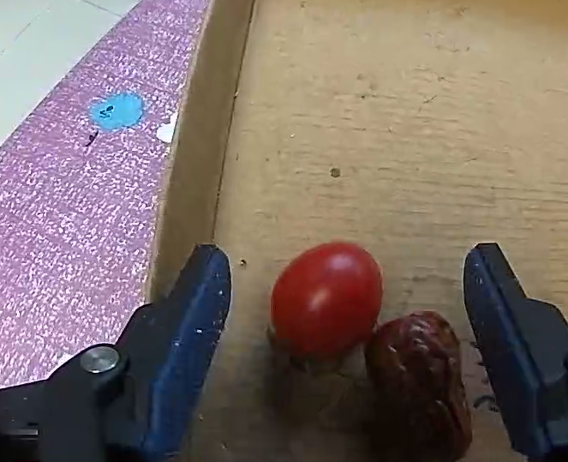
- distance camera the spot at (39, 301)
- 16.4 cm
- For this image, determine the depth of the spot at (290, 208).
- 17.3 cm
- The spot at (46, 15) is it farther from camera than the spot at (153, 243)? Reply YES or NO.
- YES
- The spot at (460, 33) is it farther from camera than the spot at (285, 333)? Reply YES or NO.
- YES
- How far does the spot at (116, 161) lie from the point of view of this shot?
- 18.6 cm
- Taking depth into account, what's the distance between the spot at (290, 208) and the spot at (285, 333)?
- 5.2 cm
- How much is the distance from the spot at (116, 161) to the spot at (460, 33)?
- 15.3 cm
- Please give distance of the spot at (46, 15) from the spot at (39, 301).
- 134.0 cm
